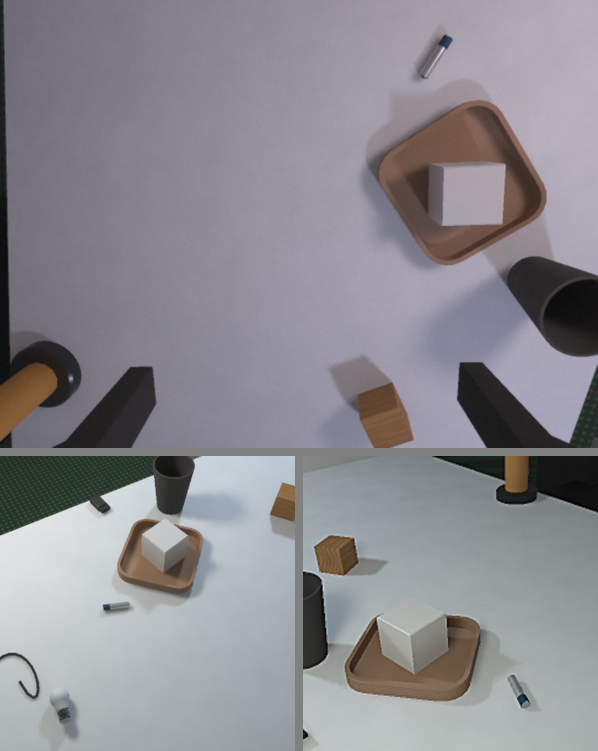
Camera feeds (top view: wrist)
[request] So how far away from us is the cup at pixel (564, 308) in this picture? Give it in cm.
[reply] about 41.5 cm
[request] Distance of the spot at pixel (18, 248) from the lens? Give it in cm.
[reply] about 50.1 cm
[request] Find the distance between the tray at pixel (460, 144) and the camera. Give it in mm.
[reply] about 420 mm
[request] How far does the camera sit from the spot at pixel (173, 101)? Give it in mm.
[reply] about 443 mm
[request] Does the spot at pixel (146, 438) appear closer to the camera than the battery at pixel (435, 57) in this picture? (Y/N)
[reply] N
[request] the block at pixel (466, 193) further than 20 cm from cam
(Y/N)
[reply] Y
